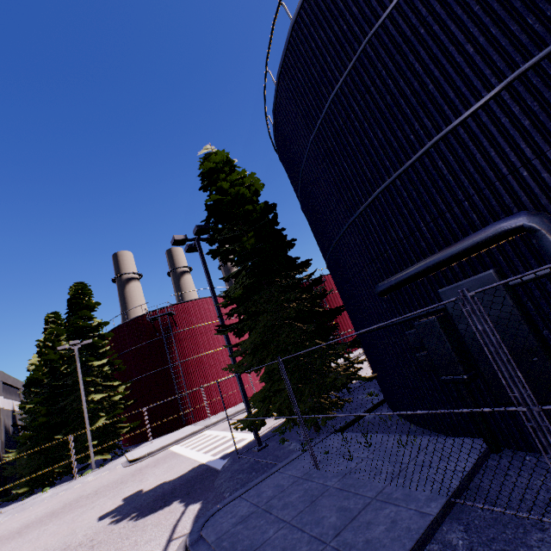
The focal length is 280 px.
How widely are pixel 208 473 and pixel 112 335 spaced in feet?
72.7

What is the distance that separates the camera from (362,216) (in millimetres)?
7645

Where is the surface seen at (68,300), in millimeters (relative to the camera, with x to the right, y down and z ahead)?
(-20586, 2525, 27391)

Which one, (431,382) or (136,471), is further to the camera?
(136,471)

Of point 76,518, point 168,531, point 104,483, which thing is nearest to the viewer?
point 168,531

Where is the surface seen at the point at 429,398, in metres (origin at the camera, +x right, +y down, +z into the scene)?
(3.92, 3.13, 7.03)

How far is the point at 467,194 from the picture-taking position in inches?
207

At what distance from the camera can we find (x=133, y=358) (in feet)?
95.3

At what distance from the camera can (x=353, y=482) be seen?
237 inches

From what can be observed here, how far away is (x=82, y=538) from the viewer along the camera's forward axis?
9312 mm

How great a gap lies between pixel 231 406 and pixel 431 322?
88.6ft

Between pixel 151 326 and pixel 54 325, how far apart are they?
34.9 feet

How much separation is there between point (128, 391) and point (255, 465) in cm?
2165

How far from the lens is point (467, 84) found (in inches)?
199

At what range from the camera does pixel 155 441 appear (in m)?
23.7

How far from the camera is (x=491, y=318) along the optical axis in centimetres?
502

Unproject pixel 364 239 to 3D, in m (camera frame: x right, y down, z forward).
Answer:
(2.51, -1.01, 7.77)

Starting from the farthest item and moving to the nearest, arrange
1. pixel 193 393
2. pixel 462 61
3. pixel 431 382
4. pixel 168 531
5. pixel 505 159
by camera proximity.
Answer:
1. pixel 193 393
2. pixel 168 531
3. pixel 431 382
4. pixel 462 61
5. pixel 505 159

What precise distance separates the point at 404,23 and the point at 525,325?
642 centimetres

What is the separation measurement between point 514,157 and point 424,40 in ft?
10.0

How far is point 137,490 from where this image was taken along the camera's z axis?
12445 mm

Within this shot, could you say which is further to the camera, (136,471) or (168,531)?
(136,471)

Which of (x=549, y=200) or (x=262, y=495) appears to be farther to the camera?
(x=262, y=495)
